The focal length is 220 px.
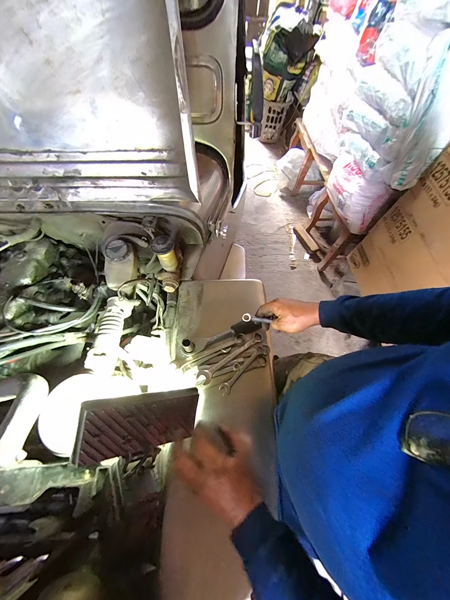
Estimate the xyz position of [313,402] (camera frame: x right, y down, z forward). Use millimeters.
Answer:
(117, 135, 297)

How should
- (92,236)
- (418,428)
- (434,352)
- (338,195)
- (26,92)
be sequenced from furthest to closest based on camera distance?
(338,195)
(92,236)
(26,92)
(434,352)
(418,428)

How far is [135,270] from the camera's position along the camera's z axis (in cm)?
58.2

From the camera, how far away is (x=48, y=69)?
450 millimetres

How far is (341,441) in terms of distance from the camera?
9.51 inches

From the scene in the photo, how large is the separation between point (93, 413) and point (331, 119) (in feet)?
6.457

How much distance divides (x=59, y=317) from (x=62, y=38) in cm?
63.8

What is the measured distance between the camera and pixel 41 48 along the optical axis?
433 mm

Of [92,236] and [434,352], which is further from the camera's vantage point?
[92,236]

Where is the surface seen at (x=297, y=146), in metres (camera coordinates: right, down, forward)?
(0.613, -1.288, 1.890)

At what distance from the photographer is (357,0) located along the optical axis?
51.59 inches

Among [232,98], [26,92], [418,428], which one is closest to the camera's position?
[418,428]

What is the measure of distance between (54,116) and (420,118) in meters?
1.180

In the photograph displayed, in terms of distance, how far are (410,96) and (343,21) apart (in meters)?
1.112

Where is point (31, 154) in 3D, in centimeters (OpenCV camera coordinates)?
(-46.0, -34.6, 53.3)

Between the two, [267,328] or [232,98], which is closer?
[267,328]

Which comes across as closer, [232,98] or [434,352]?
[434,352]

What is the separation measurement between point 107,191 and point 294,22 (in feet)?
7.594

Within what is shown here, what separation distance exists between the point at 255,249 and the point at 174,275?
1203 mm

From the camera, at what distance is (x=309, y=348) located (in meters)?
1.370

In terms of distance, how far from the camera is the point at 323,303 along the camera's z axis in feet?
1.499

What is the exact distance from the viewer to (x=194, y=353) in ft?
1.868

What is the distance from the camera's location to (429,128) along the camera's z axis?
81.6cm
